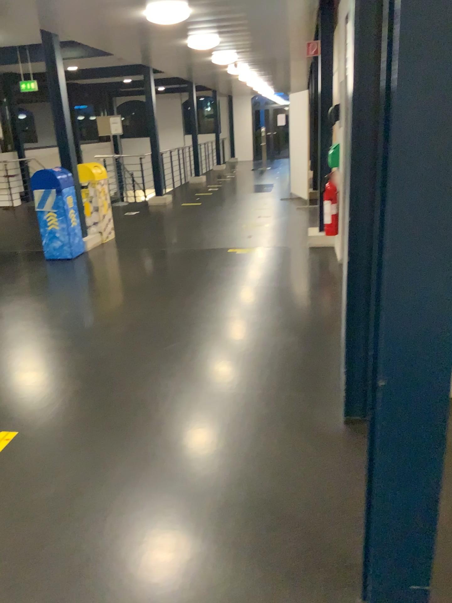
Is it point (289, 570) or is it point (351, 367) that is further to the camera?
point (351, 367)

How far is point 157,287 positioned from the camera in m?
4.71

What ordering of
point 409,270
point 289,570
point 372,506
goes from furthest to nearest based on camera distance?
point 289,570 → point 372,506 → point 409,270

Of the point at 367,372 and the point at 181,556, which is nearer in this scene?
the point at 181,556

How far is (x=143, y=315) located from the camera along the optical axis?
405 centimetres

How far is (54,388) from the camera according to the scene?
2.96m

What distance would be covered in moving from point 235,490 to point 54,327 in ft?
7.73

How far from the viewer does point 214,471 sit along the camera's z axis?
2193 mm

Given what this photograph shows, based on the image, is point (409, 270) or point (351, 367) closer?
point (409, 270)

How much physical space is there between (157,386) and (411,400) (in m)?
1.97

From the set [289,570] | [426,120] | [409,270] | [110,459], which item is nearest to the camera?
[426,120]

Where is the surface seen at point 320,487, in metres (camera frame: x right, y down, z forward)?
(0.39, 0.79, 2.06)

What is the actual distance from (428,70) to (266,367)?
2.32 meters

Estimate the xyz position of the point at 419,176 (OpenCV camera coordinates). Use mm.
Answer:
(397, -242, 1025)

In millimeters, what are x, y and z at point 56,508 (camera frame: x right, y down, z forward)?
(-680, 862, 2021)

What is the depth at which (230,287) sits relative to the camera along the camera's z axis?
4605 mm

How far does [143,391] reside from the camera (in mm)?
2902

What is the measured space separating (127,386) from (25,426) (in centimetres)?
60

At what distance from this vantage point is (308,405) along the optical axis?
266 centimetres

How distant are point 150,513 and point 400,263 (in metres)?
1.44

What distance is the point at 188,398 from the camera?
2807 millimetres

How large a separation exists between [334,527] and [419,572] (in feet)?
1.68

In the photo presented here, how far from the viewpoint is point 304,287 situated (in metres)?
4.52
